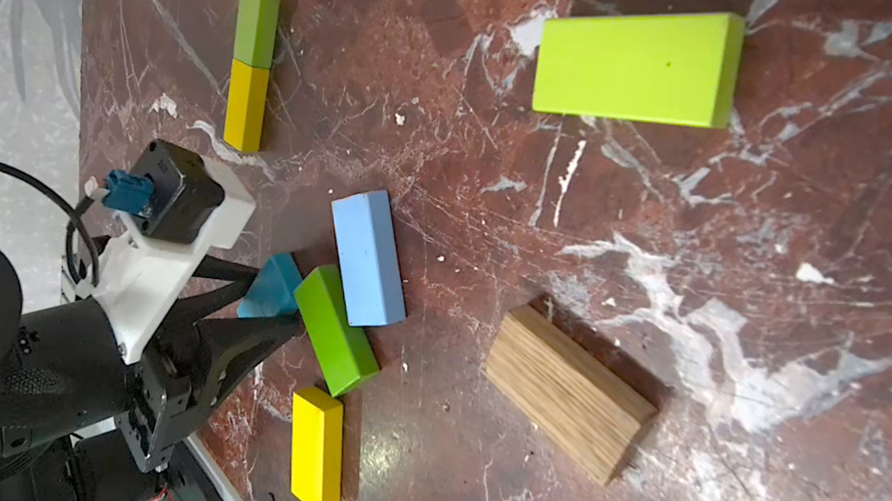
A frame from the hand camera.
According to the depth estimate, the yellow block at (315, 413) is 326 mm from the camera.
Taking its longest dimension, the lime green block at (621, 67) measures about 62 mm.
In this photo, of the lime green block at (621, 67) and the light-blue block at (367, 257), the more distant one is the light-blue block.
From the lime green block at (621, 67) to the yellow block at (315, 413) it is 233 mm.
